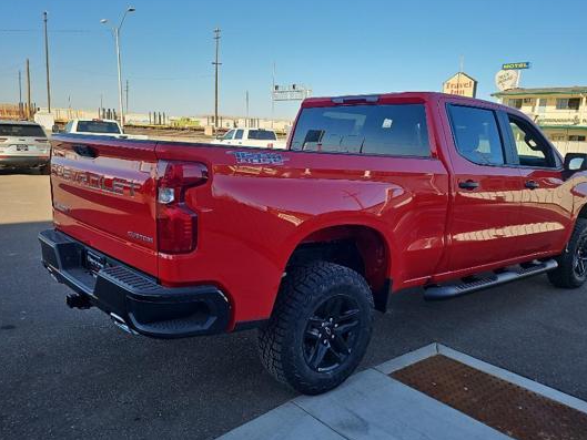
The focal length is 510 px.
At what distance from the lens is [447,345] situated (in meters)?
4.03

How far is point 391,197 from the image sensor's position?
3.29 m

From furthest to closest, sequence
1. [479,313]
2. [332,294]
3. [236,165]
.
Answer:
[479,313], [332,294], [236,165]

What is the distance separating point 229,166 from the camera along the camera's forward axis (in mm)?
2493

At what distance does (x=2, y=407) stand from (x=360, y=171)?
2503mm

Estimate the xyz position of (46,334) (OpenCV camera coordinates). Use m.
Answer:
(-1.93, 0.89, 4.00)

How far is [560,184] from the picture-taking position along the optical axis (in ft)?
16.4

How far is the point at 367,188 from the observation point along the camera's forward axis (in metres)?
3.14

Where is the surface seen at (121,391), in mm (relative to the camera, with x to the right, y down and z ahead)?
(-1067, 1069, 3159)

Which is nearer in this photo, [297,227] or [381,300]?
[297,227]

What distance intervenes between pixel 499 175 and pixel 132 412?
3.29m

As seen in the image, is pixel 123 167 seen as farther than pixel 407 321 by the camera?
No

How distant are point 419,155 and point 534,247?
1.96m

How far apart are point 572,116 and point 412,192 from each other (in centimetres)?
5272

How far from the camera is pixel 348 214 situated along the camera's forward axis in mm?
3032

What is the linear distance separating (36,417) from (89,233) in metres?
1.08

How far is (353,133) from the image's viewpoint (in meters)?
4.24

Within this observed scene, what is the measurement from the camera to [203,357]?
12.0ft

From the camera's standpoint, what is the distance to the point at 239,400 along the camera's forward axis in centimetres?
307

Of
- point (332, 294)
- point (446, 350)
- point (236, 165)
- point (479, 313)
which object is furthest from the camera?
point (479, 313)

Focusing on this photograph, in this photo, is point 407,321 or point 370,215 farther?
point 407,321

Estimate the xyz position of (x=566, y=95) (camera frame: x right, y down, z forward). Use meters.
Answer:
(26.54, -12.08, 48.39)

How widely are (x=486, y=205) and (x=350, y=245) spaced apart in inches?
49.8
